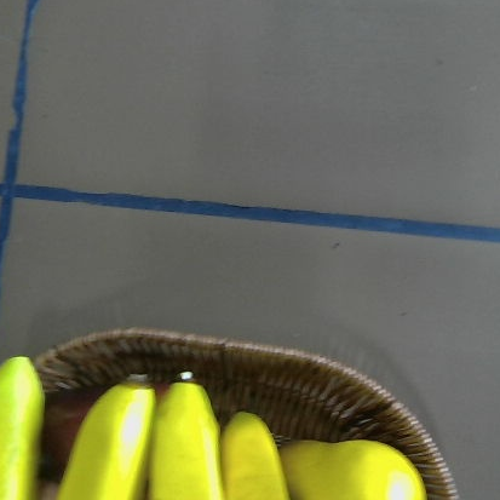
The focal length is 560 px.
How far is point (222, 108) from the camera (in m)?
0.404
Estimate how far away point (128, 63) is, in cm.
41.3
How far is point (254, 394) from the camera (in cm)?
37.4
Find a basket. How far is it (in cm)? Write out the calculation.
Pixel: (306, 396)
Opposite edges: (68, 341), (435, 444)
Span in pixels = sqrt((435 - 68)^2 + (444 - 341)^2) = 381 px
True span: about 23.3 cm
Depth = focal length * true span / span in pixels = 560 * 23.3 / 381 = 34.2 cm
